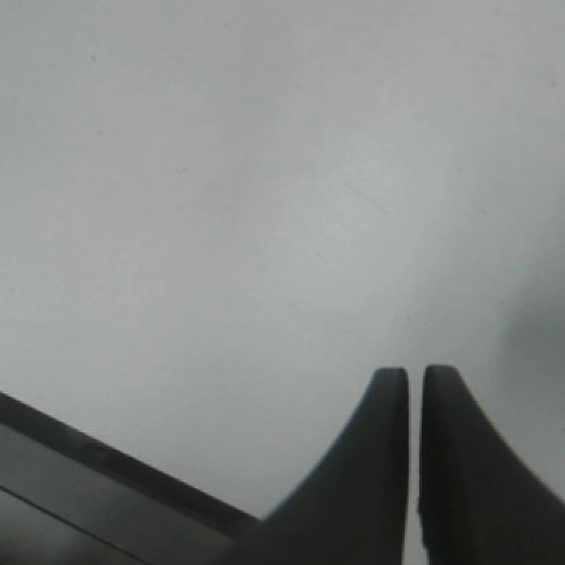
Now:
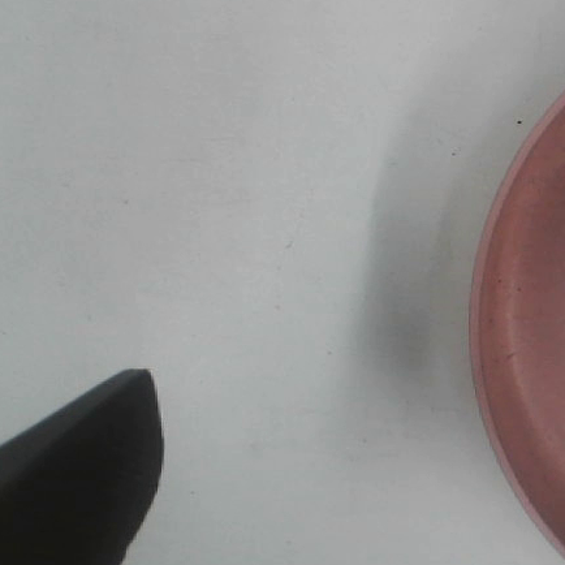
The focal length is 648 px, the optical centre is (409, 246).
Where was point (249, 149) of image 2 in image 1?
out of view
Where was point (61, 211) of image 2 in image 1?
[479, 91]
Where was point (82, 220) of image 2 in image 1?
[501, 105]
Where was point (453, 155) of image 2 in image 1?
out of view
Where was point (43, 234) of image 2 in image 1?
[453, 116]
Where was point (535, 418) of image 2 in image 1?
out of view
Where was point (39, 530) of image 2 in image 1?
on the gripper
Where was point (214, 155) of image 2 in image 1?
out of view
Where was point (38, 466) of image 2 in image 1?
on the gripper
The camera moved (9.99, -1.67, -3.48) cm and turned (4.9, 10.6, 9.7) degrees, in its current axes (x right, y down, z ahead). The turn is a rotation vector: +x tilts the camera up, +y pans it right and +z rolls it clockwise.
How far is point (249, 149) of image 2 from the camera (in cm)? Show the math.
Same point in image 1: out of view, so can't triangulate
Depth ≈ 23.1 cm
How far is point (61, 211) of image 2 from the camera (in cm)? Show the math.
Same point in image 1: (479, 91)
Lens distortion: small
Corrected for the turn = (479, 91) rotated by (-4.9, -10.6, -9.7) degrees = (337, 149)
Disparity in x = 337 - 61 = 276 px
Pixels from centre = 337 - 409 = -72 px
Depth = (focal length · move right - pixels from centre · move ahead) / disparity = (648 · 9.99 - (-72) · (-3.48)) / 276 = (6473.52 - 250.56) / 276 = 6222.96 / 276 = 22.5 cm
